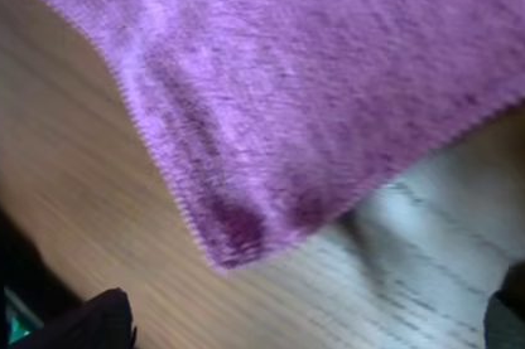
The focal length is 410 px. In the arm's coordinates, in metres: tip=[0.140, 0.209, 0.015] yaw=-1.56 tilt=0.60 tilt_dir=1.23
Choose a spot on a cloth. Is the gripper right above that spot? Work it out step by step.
Cloth: at (311, 62)
Spot straight below the gripper: (355, 275)
Gap right in the image ~ -0.012 m
Gap up in the image ~ 0.059 m
Image right, in the arm's axes = (cos(yaw), sin(yaw)) = (cos(-1.56), sin(-1.56)) = (0.011, -1.000)
Image up, in the arm's axes = (-sin(yaw), cos(yaw)) = (1.000, 0.011)
Move = gap right * image right + gap up * image up = -0.012 * (0.011, -1.000) + 0.059 * (1.000, 0.011) = (0.059, 0.013) m
Goal = tip + move = (0.140, 0.209) + (0.059, 0.013) = (0.199, 0.222) m
Length of the move = sqrt(0.059**2 + 0.013**2) = 0.060 m
Lined up (within 0.02 m)? 0.060 >= 0.02, so no
